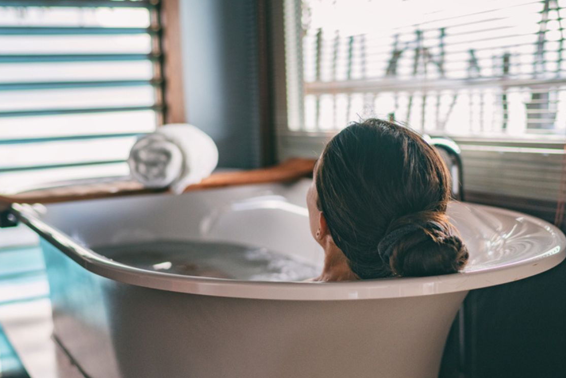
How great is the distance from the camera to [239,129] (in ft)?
11.2

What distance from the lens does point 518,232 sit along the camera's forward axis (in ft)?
5.38

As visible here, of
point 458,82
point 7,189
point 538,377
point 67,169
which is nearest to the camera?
point 538,377

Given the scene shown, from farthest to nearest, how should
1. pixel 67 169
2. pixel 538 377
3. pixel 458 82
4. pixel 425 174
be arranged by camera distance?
pixel 67 169
pixel 458 82
pixel 538 377
pixel 425 174

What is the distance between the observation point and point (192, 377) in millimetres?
1452

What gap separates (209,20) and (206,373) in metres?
2.16

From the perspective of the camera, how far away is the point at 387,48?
2465 millimetres

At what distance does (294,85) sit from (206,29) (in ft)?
1.59

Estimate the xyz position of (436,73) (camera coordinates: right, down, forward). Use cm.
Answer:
(46, -35, 224)

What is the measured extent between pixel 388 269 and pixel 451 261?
0.17 meters

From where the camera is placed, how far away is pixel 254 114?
3378 millimetres

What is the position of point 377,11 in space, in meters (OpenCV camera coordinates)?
(0.32, -0.59, 2.50)

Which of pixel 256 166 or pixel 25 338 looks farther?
pixel 256 166

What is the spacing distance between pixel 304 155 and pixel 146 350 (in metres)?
1.68

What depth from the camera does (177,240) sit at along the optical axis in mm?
2799

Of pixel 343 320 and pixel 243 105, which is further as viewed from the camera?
pixel 243 105

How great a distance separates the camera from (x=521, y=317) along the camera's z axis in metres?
1.85

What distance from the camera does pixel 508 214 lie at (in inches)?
69.6

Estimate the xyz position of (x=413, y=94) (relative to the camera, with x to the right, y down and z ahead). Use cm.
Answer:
(42, -30, 236)

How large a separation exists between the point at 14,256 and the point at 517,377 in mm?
2031

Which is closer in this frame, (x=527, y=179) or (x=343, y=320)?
(x=343, y=320)

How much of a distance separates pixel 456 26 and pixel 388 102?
1.41 ft

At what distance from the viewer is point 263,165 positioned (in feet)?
11.0
